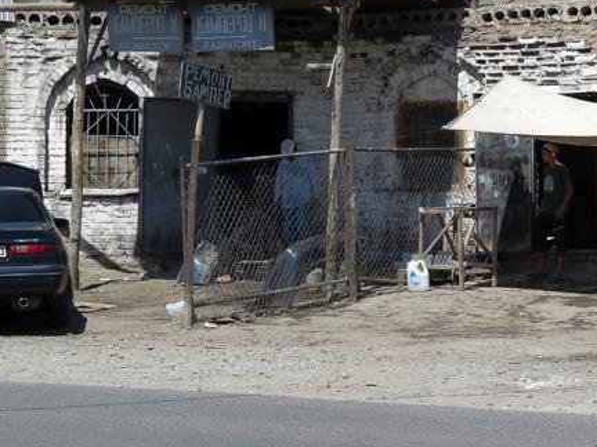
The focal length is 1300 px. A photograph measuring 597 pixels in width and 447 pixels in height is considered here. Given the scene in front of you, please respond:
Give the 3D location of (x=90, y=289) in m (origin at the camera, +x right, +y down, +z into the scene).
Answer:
(-2.73, 0.86, 17.26)

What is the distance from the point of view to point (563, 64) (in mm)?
16930

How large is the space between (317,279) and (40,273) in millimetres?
3964

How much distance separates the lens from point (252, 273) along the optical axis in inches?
582

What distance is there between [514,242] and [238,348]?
5964mm

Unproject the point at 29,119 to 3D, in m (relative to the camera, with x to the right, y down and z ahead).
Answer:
(-3.87, -1.51, 19.02)

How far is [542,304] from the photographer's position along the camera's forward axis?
1446cm

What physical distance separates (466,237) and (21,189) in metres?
5.89

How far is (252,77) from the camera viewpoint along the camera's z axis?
61.6 feet

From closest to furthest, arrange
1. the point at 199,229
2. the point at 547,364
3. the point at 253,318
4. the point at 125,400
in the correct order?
the point at 125,400, the point at 547,364, the point at 253,318, the point at 199,229

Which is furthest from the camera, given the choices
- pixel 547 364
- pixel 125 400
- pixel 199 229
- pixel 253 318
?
pixel 199 229

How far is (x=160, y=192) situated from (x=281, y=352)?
6.99 metres

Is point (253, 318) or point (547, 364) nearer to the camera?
point (547, 364)

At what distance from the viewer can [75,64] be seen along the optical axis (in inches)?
736

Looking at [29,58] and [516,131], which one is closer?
[516,131]

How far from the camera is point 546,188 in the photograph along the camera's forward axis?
16.0 metres

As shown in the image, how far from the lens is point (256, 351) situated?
1158 cm

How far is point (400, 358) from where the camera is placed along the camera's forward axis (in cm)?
1112

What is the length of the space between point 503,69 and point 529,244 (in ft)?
7.93

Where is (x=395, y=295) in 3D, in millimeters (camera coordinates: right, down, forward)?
(1117, 832, 14884)

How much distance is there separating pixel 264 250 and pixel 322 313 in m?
1.90

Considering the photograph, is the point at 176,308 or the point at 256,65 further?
the point at 256,65

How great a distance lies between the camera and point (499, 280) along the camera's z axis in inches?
646
